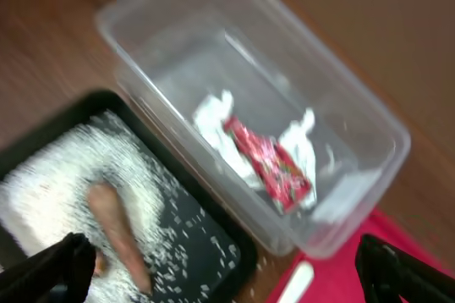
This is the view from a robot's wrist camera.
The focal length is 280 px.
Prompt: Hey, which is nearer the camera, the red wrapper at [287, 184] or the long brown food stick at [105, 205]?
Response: long brown food stick

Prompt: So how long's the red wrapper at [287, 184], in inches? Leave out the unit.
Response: 4.6

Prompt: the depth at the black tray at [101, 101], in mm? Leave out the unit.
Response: 332

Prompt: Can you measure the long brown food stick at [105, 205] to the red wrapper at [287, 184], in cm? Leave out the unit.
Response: 20.7

